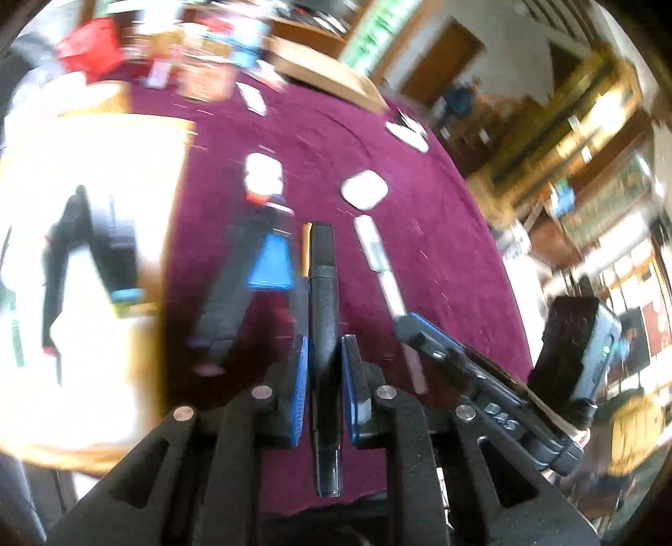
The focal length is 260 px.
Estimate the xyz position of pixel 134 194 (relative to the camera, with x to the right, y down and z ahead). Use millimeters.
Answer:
(-175, -76, 184)

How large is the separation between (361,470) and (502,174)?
243.3 centimetres

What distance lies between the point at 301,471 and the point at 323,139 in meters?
0.433

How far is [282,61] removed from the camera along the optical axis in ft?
1.285

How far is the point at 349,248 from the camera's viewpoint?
285 millimetres

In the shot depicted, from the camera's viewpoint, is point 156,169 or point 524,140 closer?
point 156,169

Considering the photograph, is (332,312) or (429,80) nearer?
(332,312)

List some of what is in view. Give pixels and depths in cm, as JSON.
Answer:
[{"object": "maroon desk", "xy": [441, 261], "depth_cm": 35.6}, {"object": "black marker", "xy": [323, 294], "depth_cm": 12.9}]

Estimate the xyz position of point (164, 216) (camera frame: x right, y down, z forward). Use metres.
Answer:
(-0.142, -0.053, 0.197)

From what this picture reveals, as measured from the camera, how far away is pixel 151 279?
16.8cm

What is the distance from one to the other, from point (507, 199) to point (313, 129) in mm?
2104

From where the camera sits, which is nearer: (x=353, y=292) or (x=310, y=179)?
(x=353, y=292)

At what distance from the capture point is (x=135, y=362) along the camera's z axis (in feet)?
0.448

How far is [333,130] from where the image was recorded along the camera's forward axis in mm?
412

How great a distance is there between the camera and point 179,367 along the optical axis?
15.6 centimetres

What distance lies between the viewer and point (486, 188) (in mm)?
1902

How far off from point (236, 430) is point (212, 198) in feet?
0.757

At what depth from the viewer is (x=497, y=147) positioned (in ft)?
7.842
